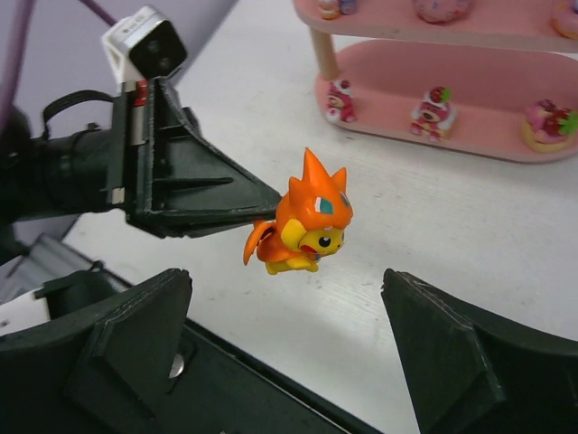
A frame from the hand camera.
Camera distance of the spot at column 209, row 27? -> Roughly 0.796 m.
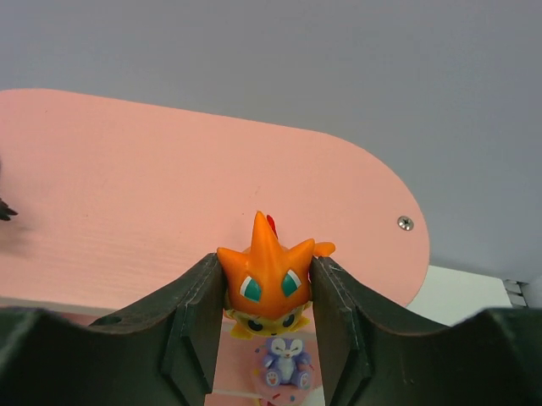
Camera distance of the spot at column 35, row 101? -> Roughly 0.265 m.
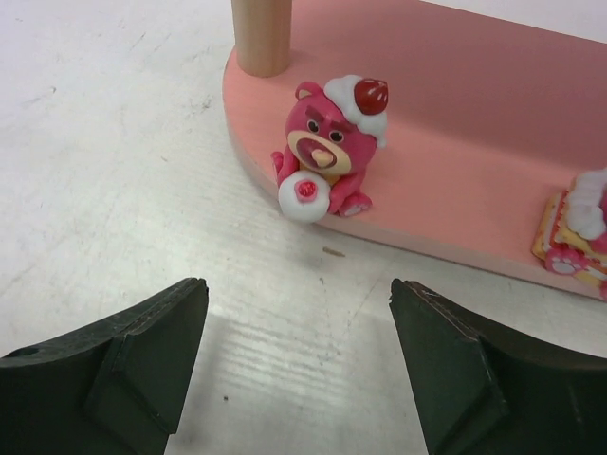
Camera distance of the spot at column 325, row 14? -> Roughly 0.236 m.
